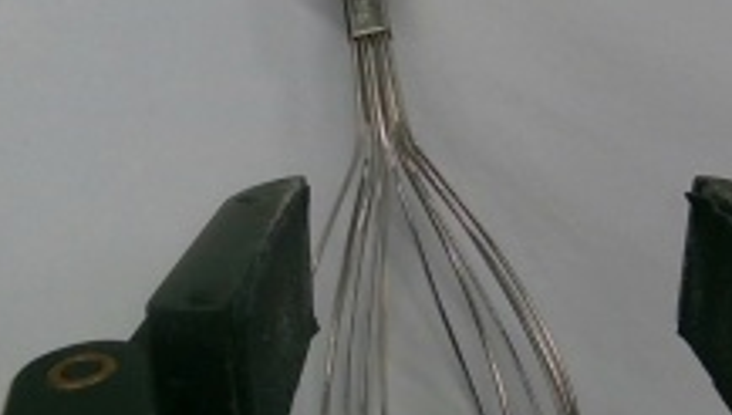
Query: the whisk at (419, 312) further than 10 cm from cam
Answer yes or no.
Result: yes
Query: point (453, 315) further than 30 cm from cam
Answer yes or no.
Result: no
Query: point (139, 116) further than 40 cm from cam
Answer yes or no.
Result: no
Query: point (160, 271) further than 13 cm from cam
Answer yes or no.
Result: yes
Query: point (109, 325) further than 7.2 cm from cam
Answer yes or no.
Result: yes
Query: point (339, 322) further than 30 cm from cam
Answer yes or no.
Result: no
